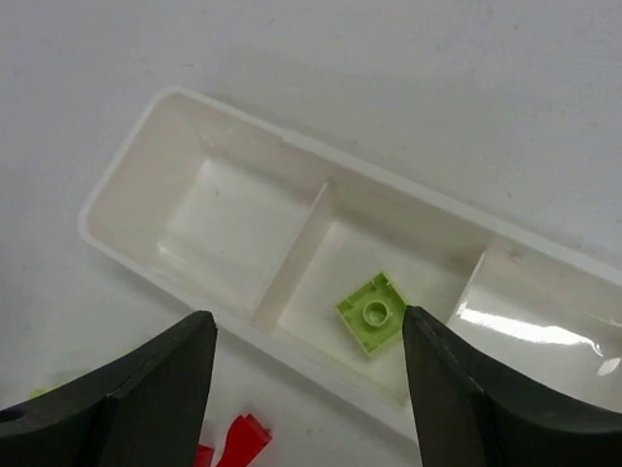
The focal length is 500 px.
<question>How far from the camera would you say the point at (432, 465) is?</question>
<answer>10.8 centimetres</answer>
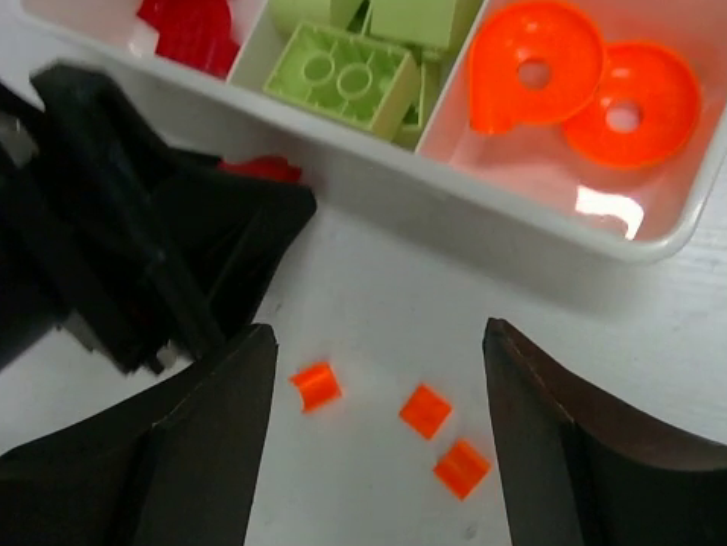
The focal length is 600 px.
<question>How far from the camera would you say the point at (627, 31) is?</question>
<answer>20.8 centimetres</answer>
